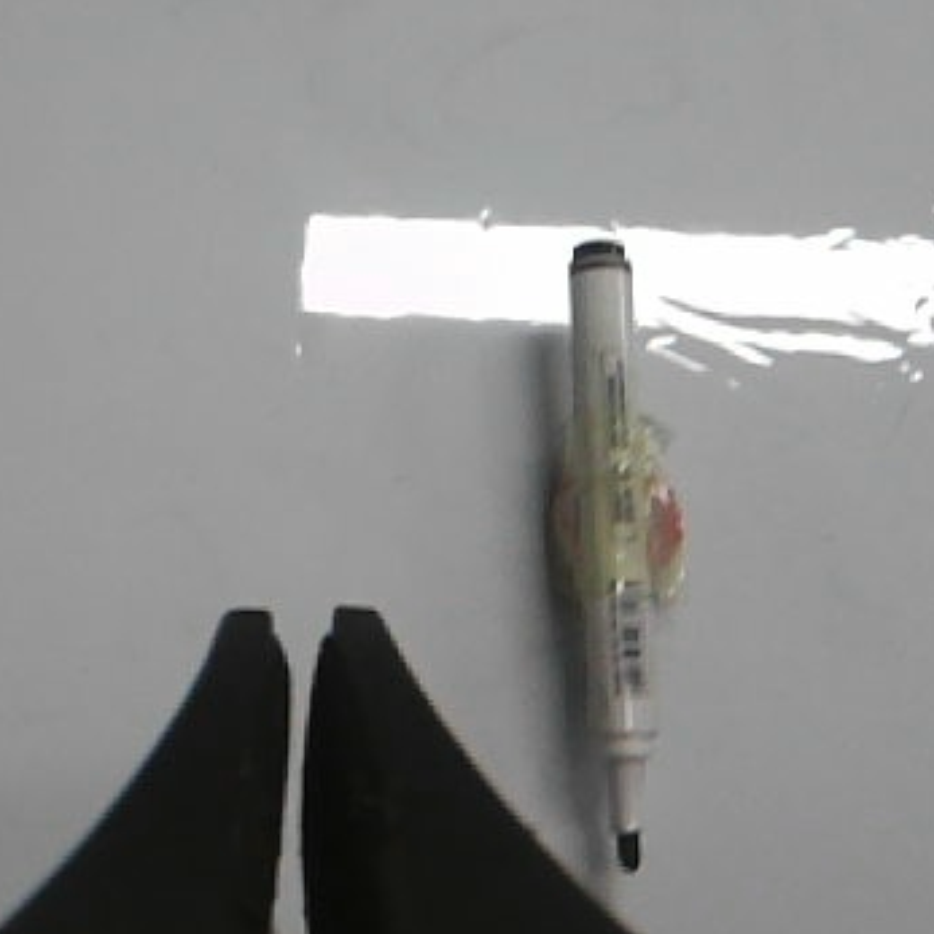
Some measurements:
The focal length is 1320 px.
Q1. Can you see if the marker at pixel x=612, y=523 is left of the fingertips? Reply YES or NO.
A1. NO.

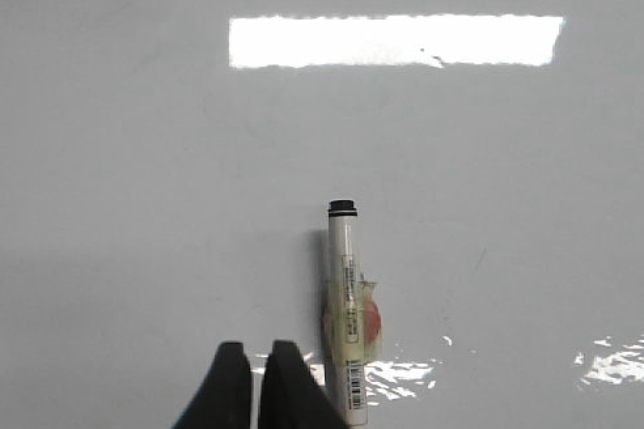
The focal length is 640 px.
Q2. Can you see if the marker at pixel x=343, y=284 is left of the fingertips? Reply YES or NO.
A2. NO.

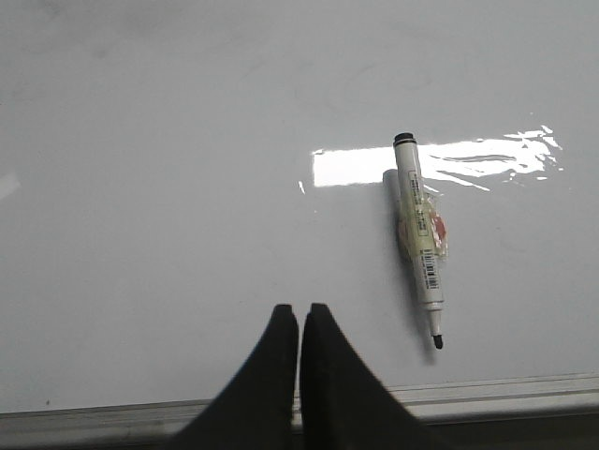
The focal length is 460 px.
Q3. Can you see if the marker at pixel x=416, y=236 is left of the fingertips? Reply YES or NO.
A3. NO.

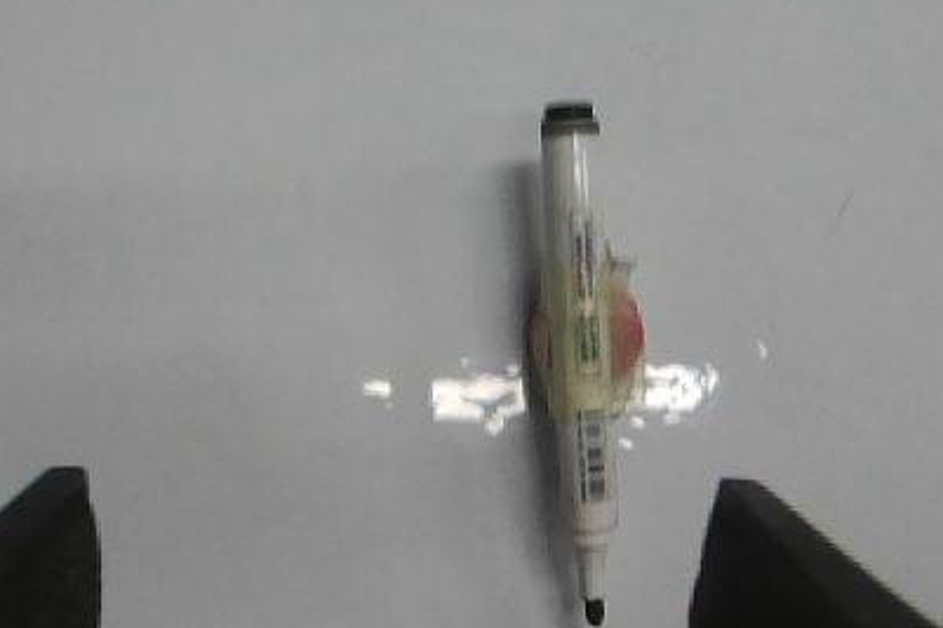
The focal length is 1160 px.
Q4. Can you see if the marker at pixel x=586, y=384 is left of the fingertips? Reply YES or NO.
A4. NO.

